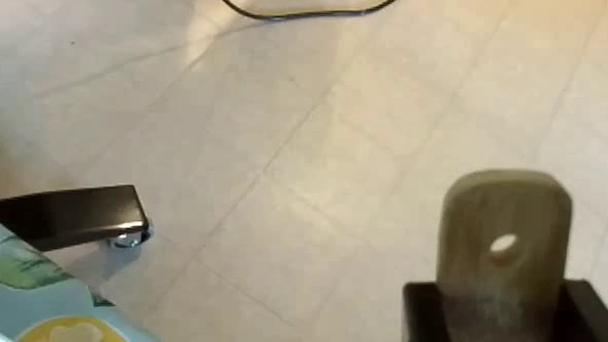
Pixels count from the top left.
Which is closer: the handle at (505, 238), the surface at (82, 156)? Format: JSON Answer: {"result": "handle at (505, 238)"}
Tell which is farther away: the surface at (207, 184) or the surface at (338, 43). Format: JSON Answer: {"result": "surface at (338, 43)"}
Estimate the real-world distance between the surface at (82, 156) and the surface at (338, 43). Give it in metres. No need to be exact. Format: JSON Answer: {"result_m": 0.6}
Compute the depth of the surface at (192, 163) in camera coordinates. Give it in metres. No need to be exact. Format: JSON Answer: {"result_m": 1.4}
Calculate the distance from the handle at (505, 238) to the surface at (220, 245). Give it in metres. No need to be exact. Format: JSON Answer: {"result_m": 1.2}
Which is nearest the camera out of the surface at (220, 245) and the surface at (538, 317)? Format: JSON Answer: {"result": "surface at (538, 317)"}
